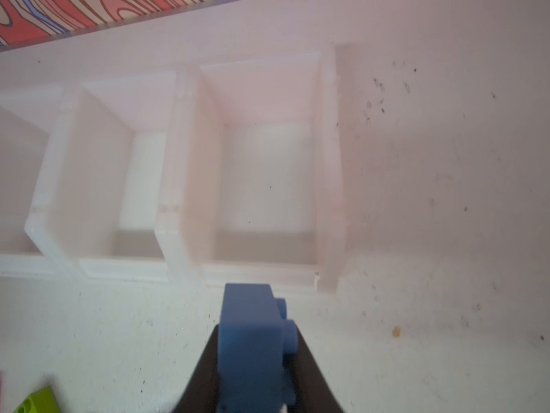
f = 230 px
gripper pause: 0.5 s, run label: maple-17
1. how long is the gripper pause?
0.5 s
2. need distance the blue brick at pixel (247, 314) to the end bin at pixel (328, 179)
106mm
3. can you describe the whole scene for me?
a row of empty open bins sits on a pale surface marked with small specks. dark gripper fingers hold a toy brick just in front of the bins, and part of another brick shows in the bottom left corner. something with a swirly pattern runs along the top left edge.
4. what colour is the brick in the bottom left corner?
it's lime green.
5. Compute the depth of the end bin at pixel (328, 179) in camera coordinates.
158mm
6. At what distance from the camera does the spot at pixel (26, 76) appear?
329mm
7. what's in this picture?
a gripper is holding a toy brick near a row of open plastic bins on a pale surface.
